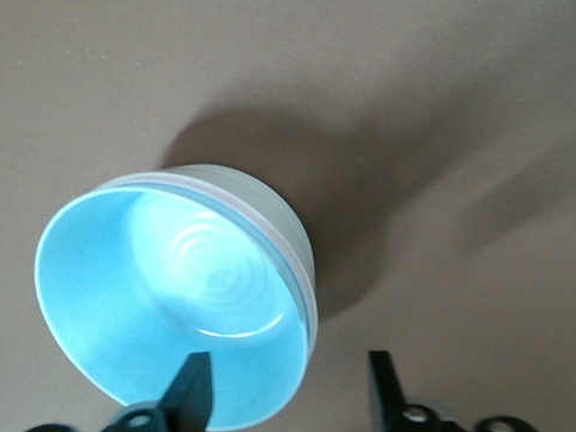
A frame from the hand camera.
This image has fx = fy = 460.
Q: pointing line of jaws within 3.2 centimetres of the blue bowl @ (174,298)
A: Nope.
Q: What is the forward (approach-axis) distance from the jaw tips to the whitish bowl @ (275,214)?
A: For the fingertips to be even with the whitish bowl @ (275,214), the arm must advance 27 millimetres.
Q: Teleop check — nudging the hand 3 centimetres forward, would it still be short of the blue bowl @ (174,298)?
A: Yep.
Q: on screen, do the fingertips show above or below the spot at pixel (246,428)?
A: The fingertips appear above the spot at pixel (246,428) in the camera image.
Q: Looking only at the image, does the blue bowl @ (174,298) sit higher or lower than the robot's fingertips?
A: In the image, the blue bowl @ (174,298) appears higher than the robot's fingertips.
